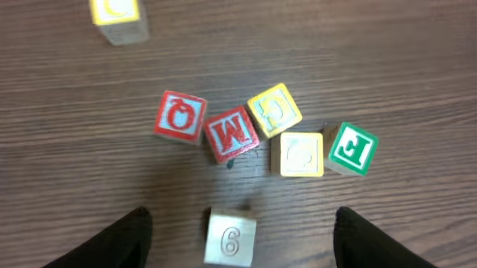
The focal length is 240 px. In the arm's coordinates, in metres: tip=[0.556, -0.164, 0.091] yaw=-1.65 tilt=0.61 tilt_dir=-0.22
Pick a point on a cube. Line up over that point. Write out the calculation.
Cube: pixel (232, 223)
Where the gripper would land: (225, 195)
Gap right in the picture ≈ 0.003 m
Gap up in the picture ≈ -0.015 m
Picture right, in the arm's axes = (cos(yaw), sin(yaw)) = (cos(-1.65), sin(-1.65)) = (-0.079, -0.997)
Picture up, in the arm's axes = (-sin(yaw), cos(yaw)) = (0.997, -0.079)
Move = gap right · picture right + gap up · picture up = 0.003 · (-0.079, -0.997) + (-0.015) · (0.997, -0.079) = (-0.015, -0.002) m
Goal = tip + move = (0.556, -0.164) + (-0.015, -0.002) = (0.541, -0.166) m
Distance to move = √((-0.015)² + (-0.002)²) = 0.015 m
Lined up before the move (within 0.02 m)? 0.015 < 0.02, so yes
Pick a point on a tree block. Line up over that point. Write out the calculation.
Tree block: pixel (297, 146)
Where the gripper would land: (225, 195)
Gap right in the picture ≈ 0.046 m
Gap up in the picture ≈ 0.036 m
Picture right, in the arm's axes = (cos(yaw), sin(yaw)) = (cos(-1.65), sin(-1.65)) = (-0.079, -0.997)
Picture up, in the arm's axes = (-sin(yaw), cos(yaw)) = (0.997, -0.079)
Move = gap right · picture right + gap up · picture up = 0.046 · (-0.079, -0.997) + 0.036 · (0.997, -0.079) = (0.032, -0.049) m
Goal = tip + move = (0.556, -0.164) + (0.032, -0.049) = (0.588, -0.213) m
Distance to move = √(0.032² + (-0.049)²) = 0.059 m
Lined up before the move (within 0.02 m)? 0.059 ≥ 0.02, so no
